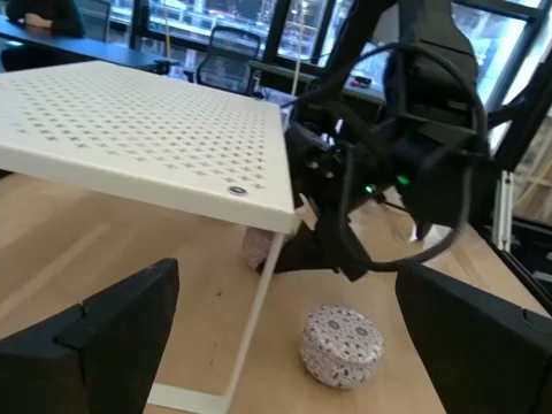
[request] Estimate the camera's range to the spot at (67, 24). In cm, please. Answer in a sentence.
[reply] Measured from the camera, the spot at (67, 24) is 241 cm away.
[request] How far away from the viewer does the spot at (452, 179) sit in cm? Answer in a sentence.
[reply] The spot at (452, 179) lies at roughly 31 cm from the camera.
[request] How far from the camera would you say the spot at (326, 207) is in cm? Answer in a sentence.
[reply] The distance from the camera to the spot at (326, 207) is 37 cm.
